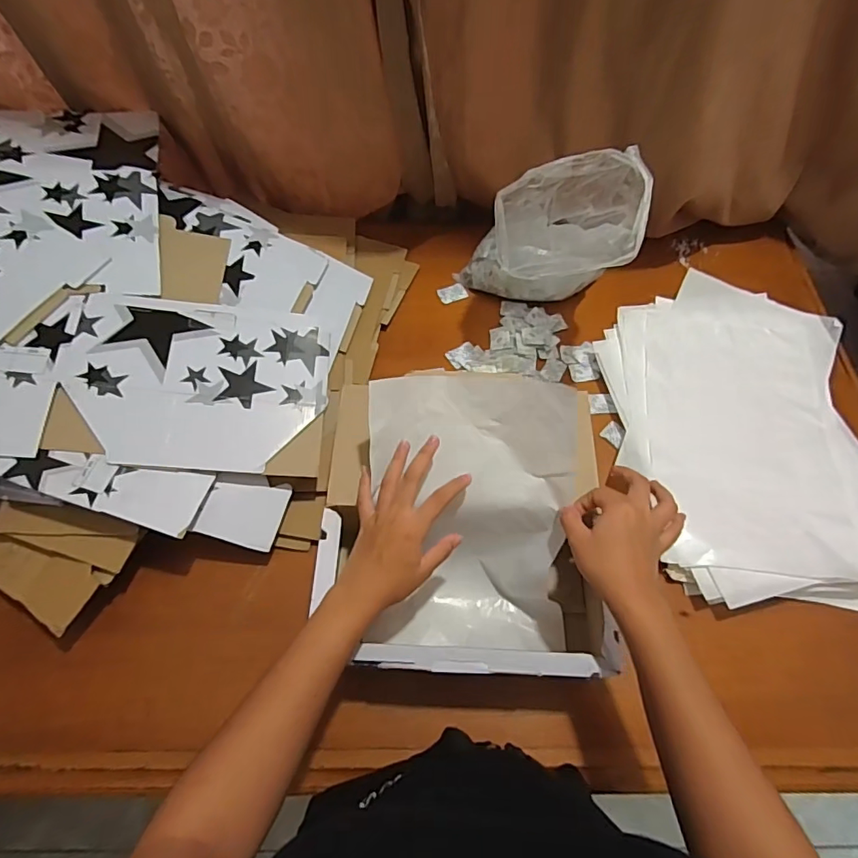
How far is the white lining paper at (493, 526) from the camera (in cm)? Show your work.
Opposite edges: (468, 373), (468, 647)
Actual span ≈ 28.3 cm
Span in pixels = 647 - 373 = 274 px
Focal length ≈ 500 px
Depth = focal length * actual span / span in pixels = 500 * 28.3 / 274 = 51.6 cm
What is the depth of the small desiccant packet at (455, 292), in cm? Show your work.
Opposite edges: (439, 299), (467, 289)
Actual span ≈ 4.5 cm
Span in pixels = sqrt((467 - 439)^2 + (299 - 289)^2) = 30 px
Depth = focal length * actual span / span in pixels = 500 * 4.5 / 30 = 75.0 cm
